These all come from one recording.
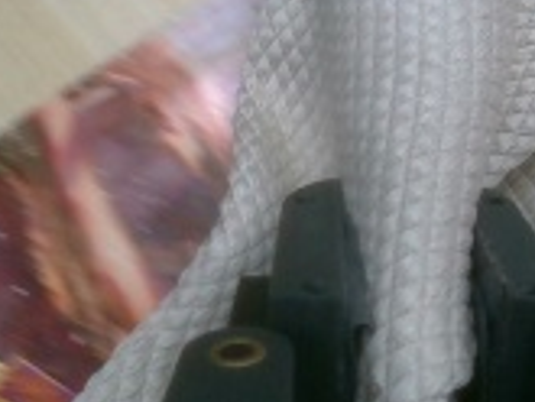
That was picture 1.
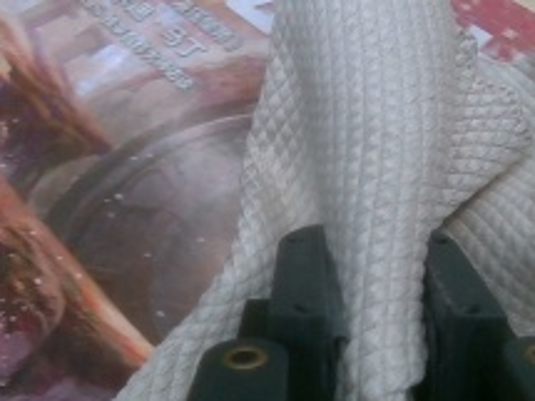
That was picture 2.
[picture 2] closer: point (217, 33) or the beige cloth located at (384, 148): The beige cloth located at (384, 148).
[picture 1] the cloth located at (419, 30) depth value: 85mm.
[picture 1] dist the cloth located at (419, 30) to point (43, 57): 89mm.
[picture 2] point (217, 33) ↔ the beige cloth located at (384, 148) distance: 77mm.
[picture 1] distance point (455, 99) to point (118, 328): 63mm.
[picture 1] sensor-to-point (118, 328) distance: 112mm.
